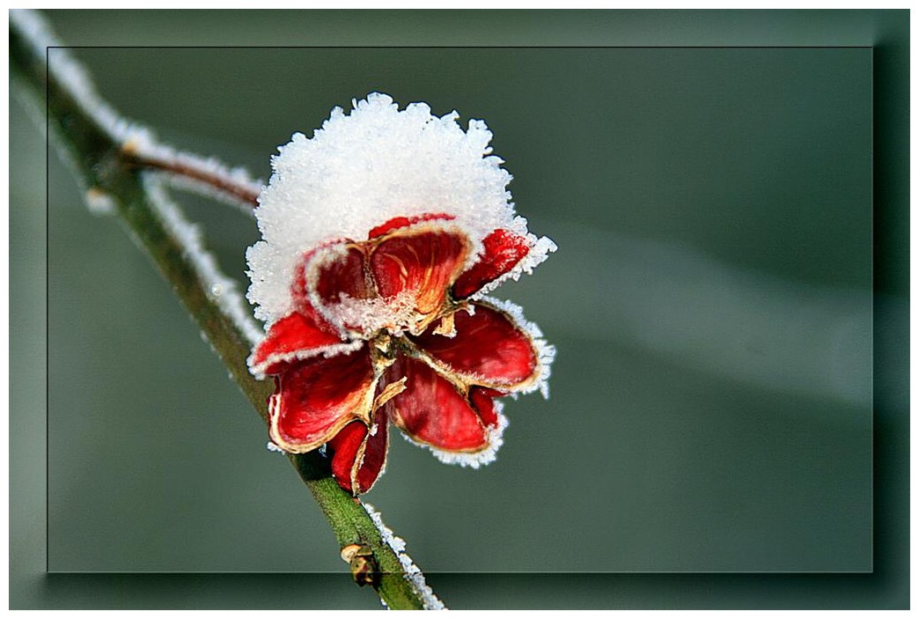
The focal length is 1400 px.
**Question:** How far from the camera would you say the frost-covered flower @ (391,289) is? Roughly is fine.
**Answer:** about 73 mm

**Question:** Give the depth of the spot at (154,453) relative to the camera. Roughly is fine.
**Answer:** about 87 mm

**Question:** How far into the scene is the red petal @ (483,349), counting from the camera? Roughly is fine.
**Answer:** about 75 mm

**Question:** Give me the direct distance from the frost-covered flower @ (391,289) to the snow cap on flower @ (376,189). Roughly is fine.
**Answer:** about 6 mm

**Question:** distance camera the snow cap on flower @ (376,189)
Roughly is fine.
**Answer:** about 76 mm

**Question:** the depth at the spot at (193,40)? Roughly is fine.
**Answer:** about 86 mm

